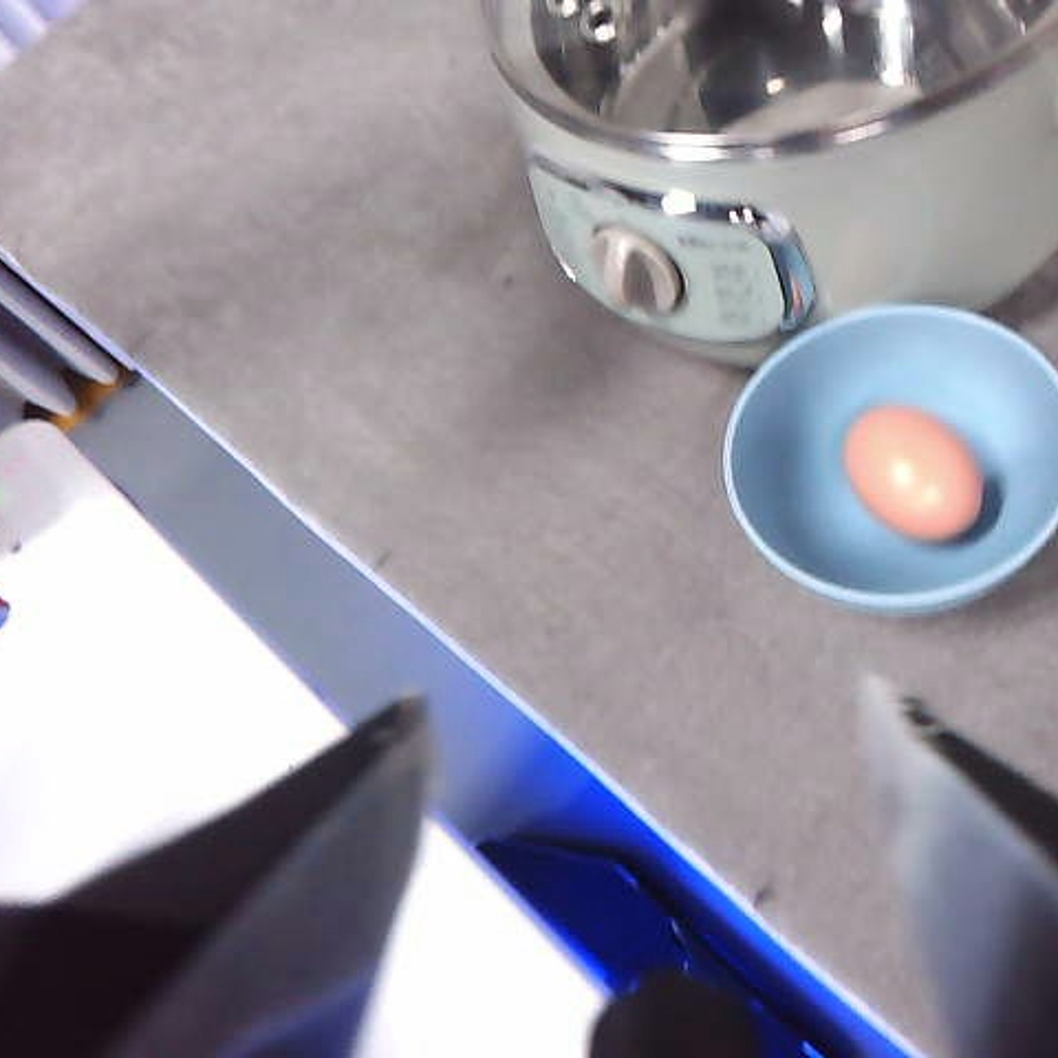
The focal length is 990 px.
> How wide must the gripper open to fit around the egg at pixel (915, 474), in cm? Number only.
5.8
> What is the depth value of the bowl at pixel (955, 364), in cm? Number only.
37.3
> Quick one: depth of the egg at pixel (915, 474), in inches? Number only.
14.0
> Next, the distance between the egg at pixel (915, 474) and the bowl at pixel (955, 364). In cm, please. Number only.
5.0
